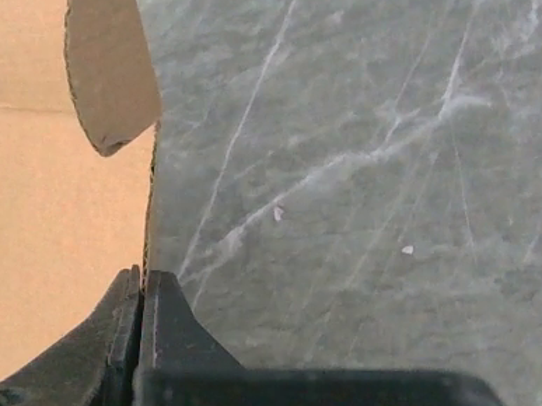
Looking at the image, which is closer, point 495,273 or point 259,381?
point 259,381

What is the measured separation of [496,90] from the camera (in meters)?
0.304

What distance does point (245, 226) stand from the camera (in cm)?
35.3

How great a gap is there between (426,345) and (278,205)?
111mm

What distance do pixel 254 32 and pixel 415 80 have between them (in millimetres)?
121

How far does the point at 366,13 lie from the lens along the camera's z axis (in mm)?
358

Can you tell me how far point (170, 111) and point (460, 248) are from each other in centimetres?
21.9

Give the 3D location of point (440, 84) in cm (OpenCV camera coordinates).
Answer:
(8.2, -5.9, 32.1)

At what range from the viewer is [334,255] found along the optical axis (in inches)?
12.55

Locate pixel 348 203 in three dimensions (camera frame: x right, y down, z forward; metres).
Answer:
(0.038, 0.000, 0.324)

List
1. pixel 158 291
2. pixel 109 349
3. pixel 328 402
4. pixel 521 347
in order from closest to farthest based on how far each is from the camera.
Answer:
pixel 328 402 → pixel 109 349 → pixel 158 291 → pixel 521 347

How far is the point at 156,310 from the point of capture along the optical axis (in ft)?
0.355

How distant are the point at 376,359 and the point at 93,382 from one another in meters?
0.232

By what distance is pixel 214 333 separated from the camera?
340 mm

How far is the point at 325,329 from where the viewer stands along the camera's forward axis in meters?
0.308

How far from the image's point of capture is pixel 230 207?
1.192 ft

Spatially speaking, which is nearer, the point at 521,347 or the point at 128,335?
the point at 128,335

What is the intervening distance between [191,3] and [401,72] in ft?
0.606

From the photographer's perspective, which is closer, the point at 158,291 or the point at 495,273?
the point at 158,291

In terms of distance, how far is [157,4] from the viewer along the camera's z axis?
1.531 feet

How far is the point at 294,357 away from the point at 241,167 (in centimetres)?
11.9

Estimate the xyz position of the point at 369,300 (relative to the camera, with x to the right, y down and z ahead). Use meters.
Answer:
(0.045, 0.047, 0.301)

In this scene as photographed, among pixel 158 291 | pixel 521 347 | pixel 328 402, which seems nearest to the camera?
pixel 328 402
